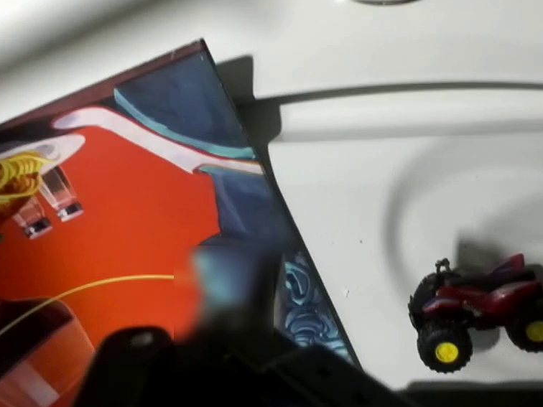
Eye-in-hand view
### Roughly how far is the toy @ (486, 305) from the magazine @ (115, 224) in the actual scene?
23.5 cm

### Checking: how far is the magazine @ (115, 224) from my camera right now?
33.8 cm

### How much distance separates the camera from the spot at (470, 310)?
31.7 cm

